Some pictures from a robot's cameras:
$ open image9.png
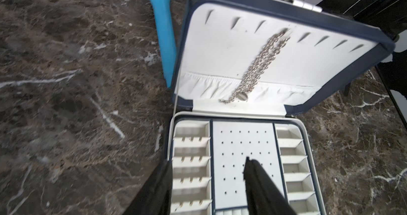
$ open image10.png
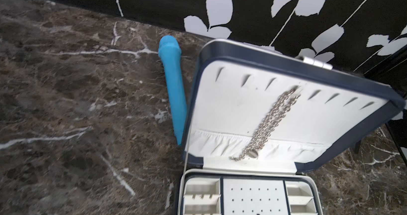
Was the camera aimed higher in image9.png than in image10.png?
no
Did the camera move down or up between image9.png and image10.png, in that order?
up
